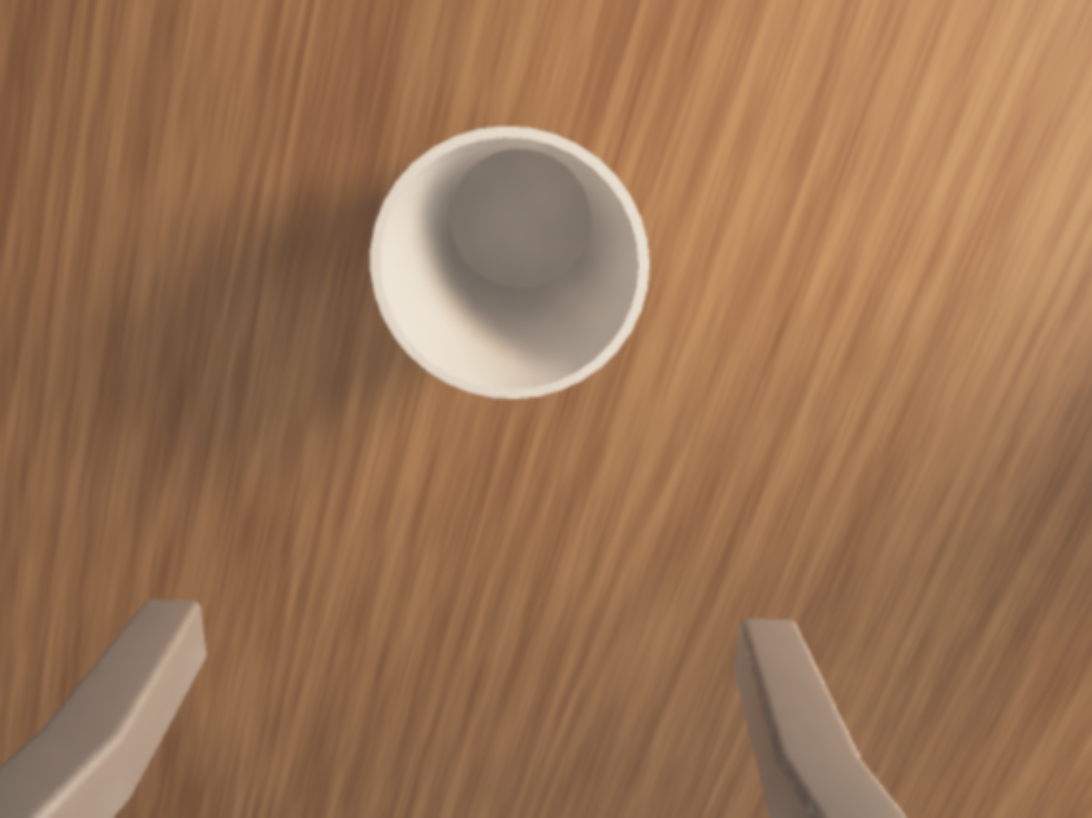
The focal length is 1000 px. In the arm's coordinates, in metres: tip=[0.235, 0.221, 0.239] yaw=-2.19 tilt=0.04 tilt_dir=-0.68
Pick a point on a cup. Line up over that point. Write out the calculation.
Cup: pixel (509, 262)
Going straight down, the gripper lands at: (531, 234)
Offset right in the image: about -0.008 m
Offset up in the image: about -0.012 m
Image right, in the arm's axes = (cos(yaw), sin(yaw)) = (cos(-2.19), sin(-2.19)) = (-0.580, -0.814)
Image up, in the arm's axes = (-sin(yaw), cos(yaw)) = (0.814, -0.580)
Move = offset right * image right + offset up * image up = -0.008 * (-0.580, -0.814) + (-0.012) * (0.814, -0.580) = (-0.005, 0.013) m
Goal = tip + move = (0.235, 0.221) + (-0.005, 0.013) = (0.230, 0.234) m
Distance to move = sqrt((-0.005)^2 + 0.013^2) = 0.014 m
Lined up before the move (within 0.02 m)? 0.014 < 0.02, so yes
